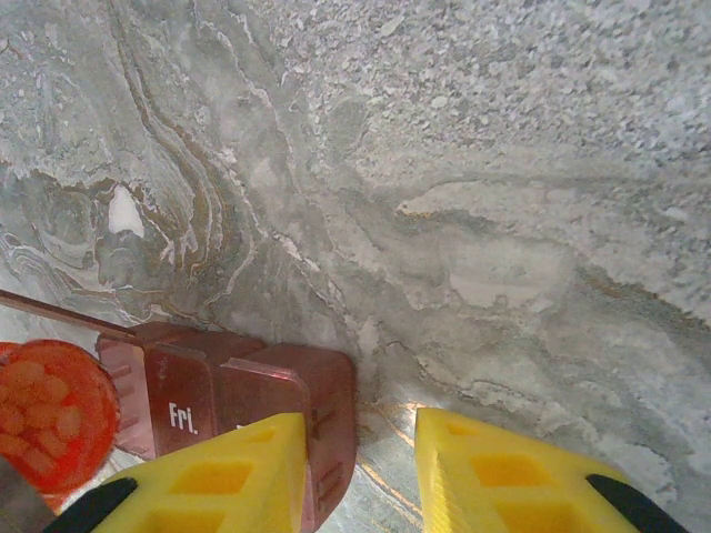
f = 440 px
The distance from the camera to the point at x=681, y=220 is 3 inches.
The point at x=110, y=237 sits 6 inches from the camera.
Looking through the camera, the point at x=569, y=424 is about 3 inches away.
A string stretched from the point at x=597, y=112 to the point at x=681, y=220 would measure 1 inch.
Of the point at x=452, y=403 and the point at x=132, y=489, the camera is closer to the point at x=132, y=489.
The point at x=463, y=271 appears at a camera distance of 4 inches.
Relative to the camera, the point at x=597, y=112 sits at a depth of 3 inches.
